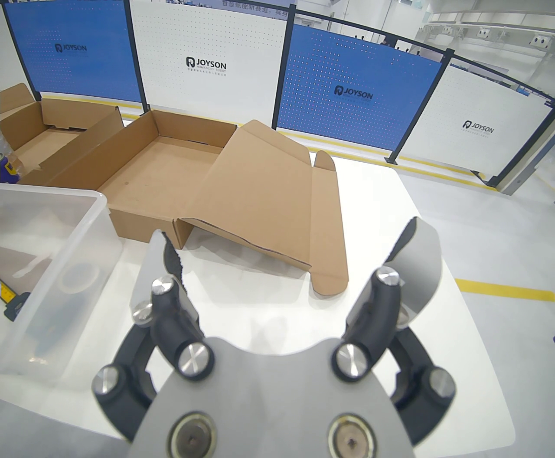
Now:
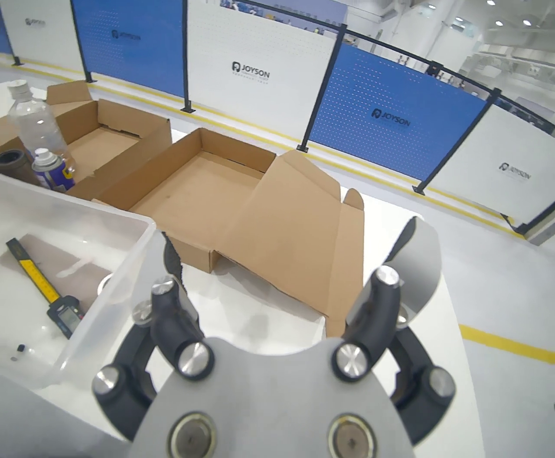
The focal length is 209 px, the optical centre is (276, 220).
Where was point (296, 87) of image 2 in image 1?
[256, 75]
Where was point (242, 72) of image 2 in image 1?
[197, 67]
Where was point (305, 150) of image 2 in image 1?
hidden
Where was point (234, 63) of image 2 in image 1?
[188, 58]
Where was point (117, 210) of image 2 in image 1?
[62, 189]
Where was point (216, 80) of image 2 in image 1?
[172, 78]
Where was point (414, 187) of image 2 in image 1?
[386, 158]
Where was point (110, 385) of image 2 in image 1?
on the gripper
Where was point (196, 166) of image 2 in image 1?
[154, 151]
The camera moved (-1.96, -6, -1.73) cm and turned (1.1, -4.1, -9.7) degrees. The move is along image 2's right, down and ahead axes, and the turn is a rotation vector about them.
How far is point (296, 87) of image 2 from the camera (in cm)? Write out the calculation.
In image 1: (256, 75)
Lens distortion: small
Without the rotation = (256, 75) rotated by (-1.1, 4.1, 9.7) degrees = (295, 81)
Parallax in y = 81 − 87 = -6 px, too small to triangulate
Depth ≈ 205.5 cm
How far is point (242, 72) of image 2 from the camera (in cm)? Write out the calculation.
In image 1: (197, 67)
Lens distortion: too large to triangulate
Depth ≈ 209.1 cm
